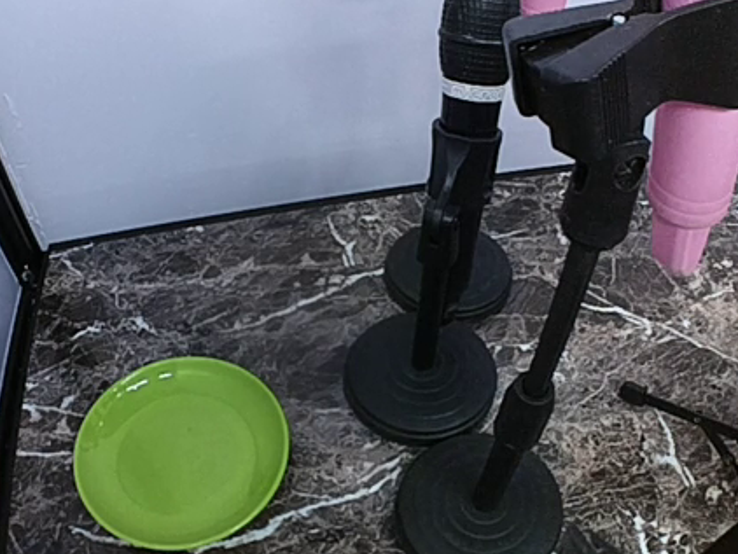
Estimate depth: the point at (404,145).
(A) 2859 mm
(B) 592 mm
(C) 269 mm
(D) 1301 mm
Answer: (B) 592 mm
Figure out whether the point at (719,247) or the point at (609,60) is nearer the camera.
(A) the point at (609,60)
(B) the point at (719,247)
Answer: (A) the point at (609,60)
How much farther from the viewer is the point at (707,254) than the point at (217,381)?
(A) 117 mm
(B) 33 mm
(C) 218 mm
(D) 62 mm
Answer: (A) 117 mm
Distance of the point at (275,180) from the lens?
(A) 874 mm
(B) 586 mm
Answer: (B) 586 mm
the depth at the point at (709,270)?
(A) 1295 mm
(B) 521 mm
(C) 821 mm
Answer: (B) 521 mm
